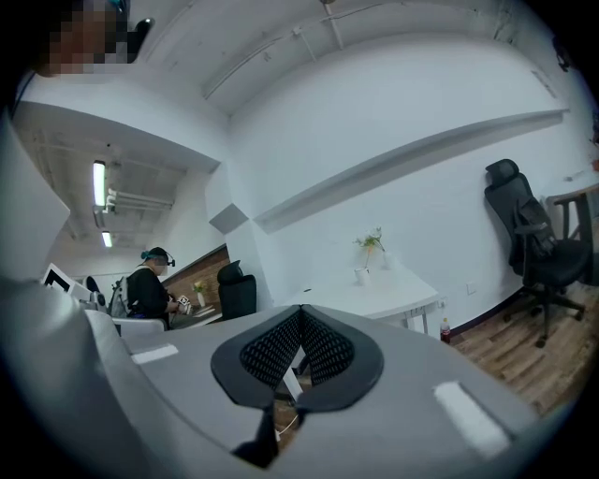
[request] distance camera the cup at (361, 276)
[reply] 727 mm
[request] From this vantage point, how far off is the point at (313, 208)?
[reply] 1142 mm
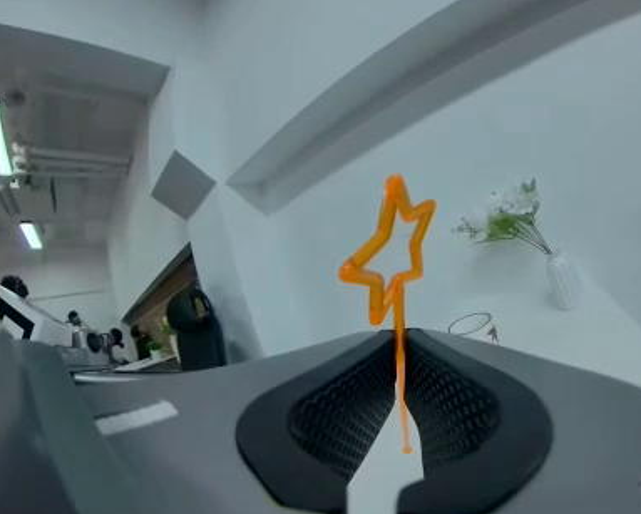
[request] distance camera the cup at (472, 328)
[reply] 353 mm
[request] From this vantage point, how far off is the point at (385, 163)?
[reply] 678 mm
